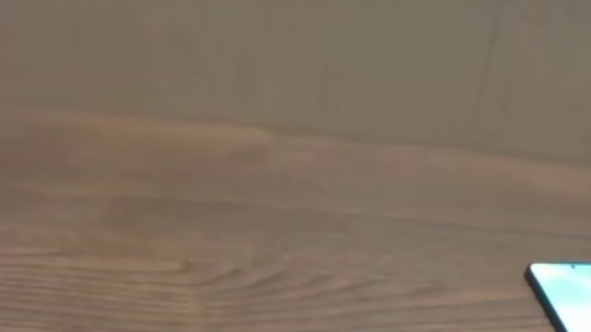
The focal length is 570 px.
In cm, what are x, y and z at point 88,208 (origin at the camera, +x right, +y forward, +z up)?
(-16.0, 46.3, -3.4)

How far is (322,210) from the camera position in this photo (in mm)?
481

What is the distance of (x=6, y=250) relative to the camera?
0.408 meters

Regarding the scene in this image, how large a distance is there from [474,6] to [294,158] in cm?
23.4

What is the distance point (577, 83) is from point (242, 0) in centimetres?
35.7

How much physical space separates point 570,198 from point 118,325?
42.3 cm

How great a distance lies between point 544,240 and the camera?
1.501ft

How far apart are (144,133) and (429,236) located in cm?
31.0

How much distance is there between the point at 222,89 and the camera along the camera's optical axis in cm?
61.9

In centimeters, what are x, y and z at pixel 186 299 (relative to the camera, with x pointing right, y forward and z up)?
(-6.9, 37.0, -8.6)

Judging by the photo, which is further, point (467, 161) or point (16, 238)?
point (467, 161)

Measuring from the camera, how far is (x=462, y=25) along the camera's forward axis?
22.41 inches

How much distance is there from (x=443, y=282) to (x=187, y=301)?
0.585 feet

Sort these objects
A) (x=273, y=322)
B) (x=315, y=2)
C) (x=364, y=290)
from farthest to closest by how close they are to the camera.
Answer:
(x=315, y=2)
(x=364, y=290)
(x=273, y=322)

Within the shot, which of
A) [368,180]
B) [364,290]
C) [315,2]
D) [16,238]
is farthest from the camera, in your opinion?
[315,2]

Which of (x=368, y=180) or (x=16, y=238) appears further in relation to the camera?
(x=368, y=180)

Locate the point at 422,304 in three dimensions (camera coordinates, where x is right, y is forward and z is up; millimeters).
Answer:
(86, 374, -94)

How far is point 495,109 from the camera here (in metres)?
0.599

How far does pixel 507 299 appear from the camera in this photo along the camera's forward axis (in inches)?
15.13

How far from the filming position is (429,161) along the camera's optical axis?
58.4 cm

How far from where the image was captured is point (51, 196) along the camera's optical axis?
476mm

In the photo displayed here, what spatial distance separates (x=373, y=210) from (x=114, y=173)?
0.748 ft

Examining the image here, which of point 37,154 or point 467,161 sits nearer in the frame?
point 37,154
